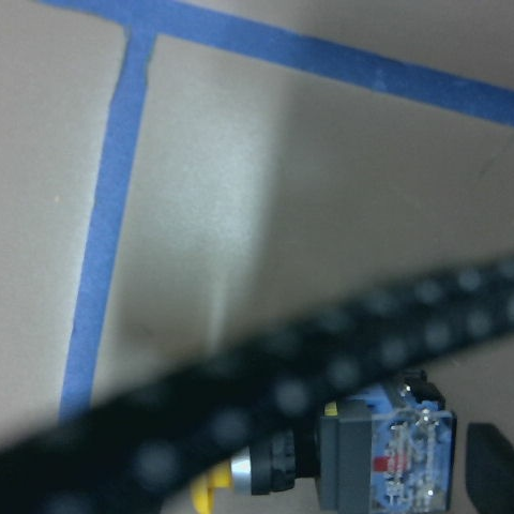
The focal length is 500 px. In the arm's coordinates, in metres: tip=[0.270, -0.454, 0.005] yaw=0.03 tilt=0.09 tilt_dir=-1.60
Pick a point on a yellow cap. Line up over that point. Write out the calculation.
Yellow cap: pixel (217, 479)
Spot straight below the gripper: (310, 437)
Gap right in the image ~ -0.029 m
Gap up in the image ~ -0.010 m
Image right, in the arm's axes = (cos(yaw), sin(yaw)) = (cos(0.03), sin(0.03)) = (1.000, 0.030)
Image up, in the arm's axes = (-sin(yaw), cos(yaw)) = (-0.030, 1.000)
Move = gap right * image right + gap up * image up = -0.029 * (1.000, 0.030) + (-0.010) * (-0.030, 1.000) = (-0.029, -0.011) m
Goal = tip + move = (0.270, -0.454) + (-0.029, -0.011) = (0.241, -0.465) m
Length of the move = sqrt((-0.029)**2 + (-0.011)**2) = 0.031 m
Lined up before moving (within 0.02 m)? 0.031 >= 0.02, so no
